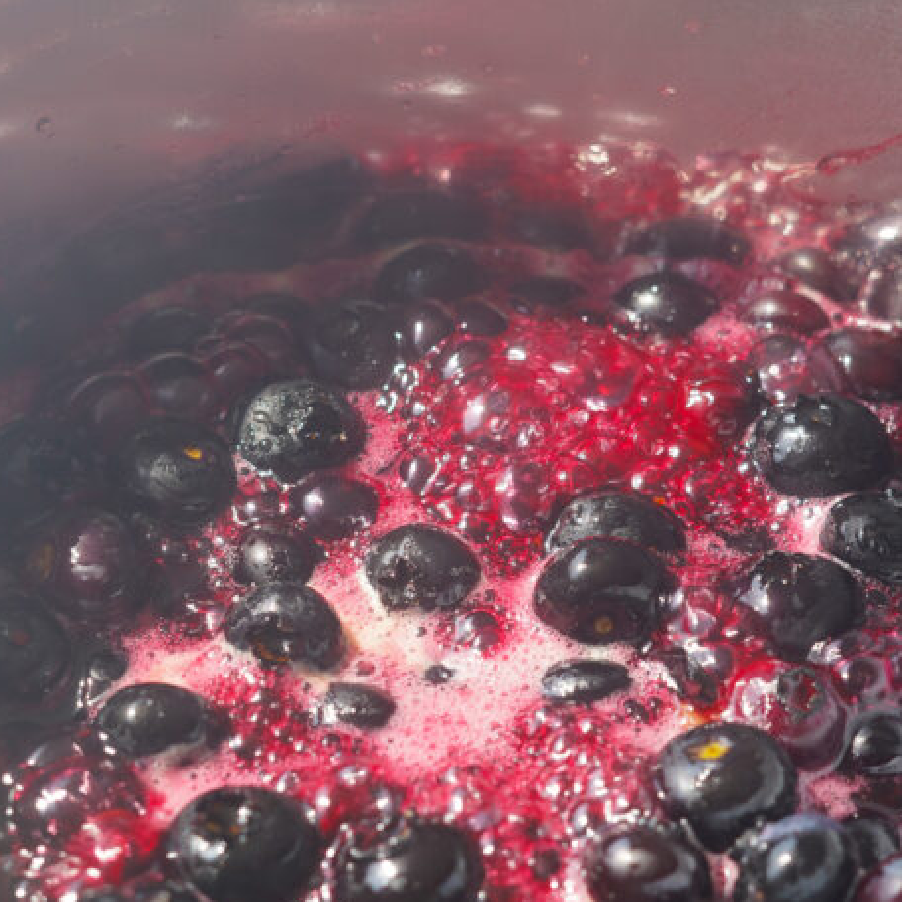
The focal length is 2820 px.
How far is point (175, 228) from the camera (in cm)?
33.5
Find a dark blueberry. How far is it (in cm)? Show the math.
Pixel: (244, 849)
Edge pixels: (171, 825), (313, 871)
Apparent size = √((313 − 171)² + (871 − 825)²) = 149 px
Actual size ≈ 1.4 cm
Depth = focal length × actual size ÷ apparent size = 2820 × 1.4 ÷ 149 = 26.5 cm
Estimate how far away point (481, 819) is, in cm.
27.7
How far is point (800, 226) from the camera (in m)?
0.339
